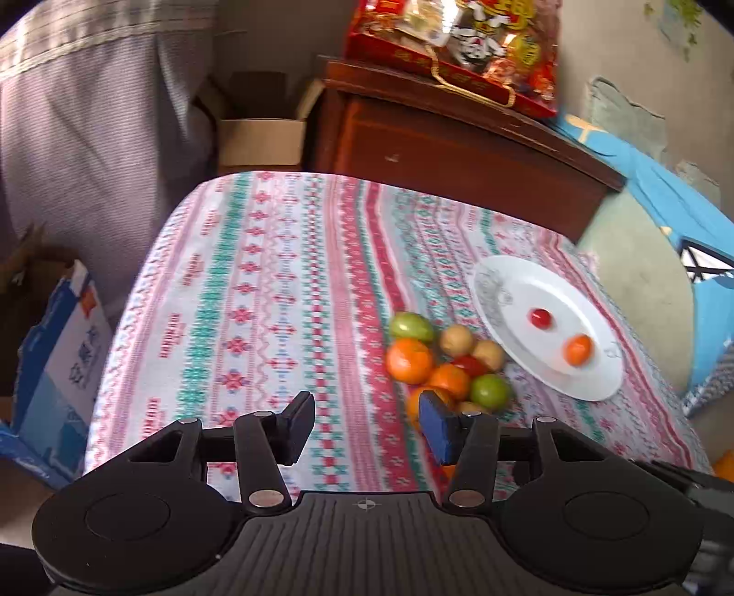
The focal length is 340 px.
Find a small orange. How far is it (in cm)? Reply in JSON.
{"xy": [408, 361], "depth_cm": 22.8}
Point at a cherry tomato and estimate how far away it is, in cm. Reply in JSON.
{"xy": [539, 317], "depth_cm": 31.9}
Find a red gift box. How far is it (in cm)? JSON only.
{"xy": [495, 50], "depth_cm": 41.5}
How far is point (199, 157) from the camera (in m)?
0.402
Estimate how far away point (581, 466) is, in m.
0.063
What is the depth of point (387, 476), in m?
0.185
